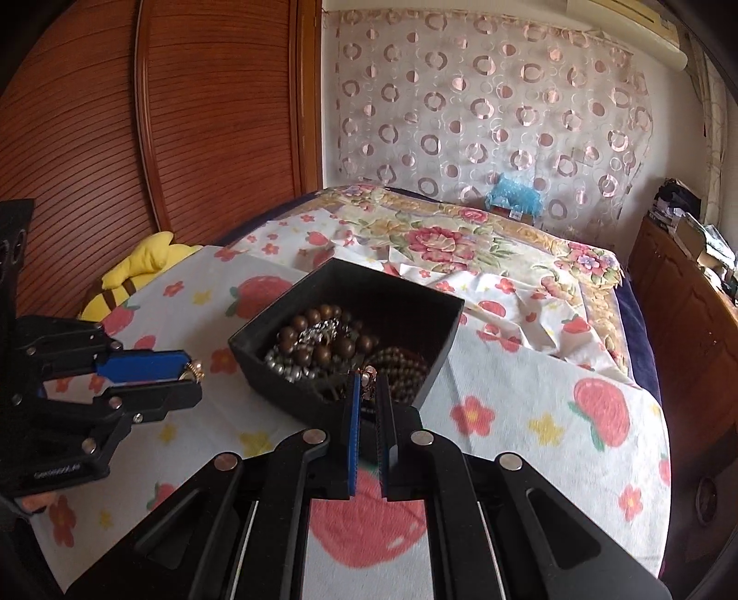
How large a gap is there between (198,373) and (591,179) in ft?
6.863

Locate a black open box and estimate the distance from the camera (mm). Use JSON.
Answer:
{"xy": [258, 369], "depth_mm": 173}

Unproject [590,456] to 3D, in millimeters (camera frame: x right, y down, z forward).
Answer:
(181, 118, 154)

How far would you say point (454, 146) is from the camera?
5.335ft

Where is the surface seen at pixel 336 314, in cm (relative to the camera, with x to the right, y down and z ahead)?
(-2.7, 0.3, 24.5)

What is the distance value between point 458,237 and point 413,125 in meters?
1.172

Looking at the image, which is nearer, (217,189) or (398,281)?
(398,281)

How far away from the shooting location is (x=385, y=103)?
1.623 m

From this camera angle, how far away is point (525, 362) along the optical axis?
0.235m

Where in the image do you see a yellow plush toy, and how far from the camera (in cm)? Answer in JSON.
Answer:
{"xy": [133, 272], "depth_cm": 47.8}

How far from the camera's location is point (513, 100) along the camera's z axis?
1.247 meters

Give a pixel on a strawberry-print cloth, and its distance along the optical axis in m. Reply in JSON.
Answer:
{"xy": [530, 392], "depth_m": 0.210}

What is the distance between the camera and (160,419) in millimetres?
103

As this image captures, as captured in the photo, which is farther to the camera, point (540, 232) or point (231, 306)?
point (540, 232)

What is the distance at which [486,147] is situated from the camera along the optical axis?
1534mm

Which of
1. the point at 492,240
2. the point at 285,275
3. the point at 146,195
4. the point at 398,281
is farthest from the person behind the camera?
the point at 492,240

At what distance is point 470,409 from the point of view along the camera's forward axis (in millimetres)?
201

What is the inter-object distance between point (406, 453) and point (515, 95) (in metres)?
2.022

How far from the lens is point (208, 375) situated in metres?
0.223

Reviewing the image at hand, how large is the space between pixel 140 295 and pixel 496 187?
78.17 inches
